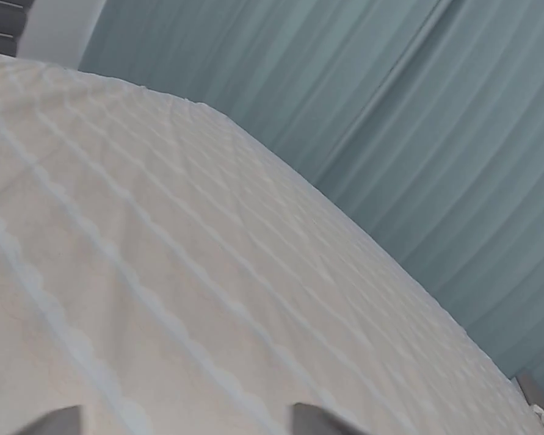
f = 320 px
The image puts point (270,263) at a depth of 411 mm.
The image puts point (137,26) at a depth of 1609 mm.
The image puts point (281,52) at a depth of 1398 mm.
The image puts point (87,235) at a depth of 232 mm.
The image puts point (260,34) at a depth of 1413 mm.
The image puts point (123,329) at a depth of 187 mm.
Seen from the camera, point (120,150) lies at a depth of 403 mm.
Straight-line distance, point (281,52) to point (137,26): 911 mm.
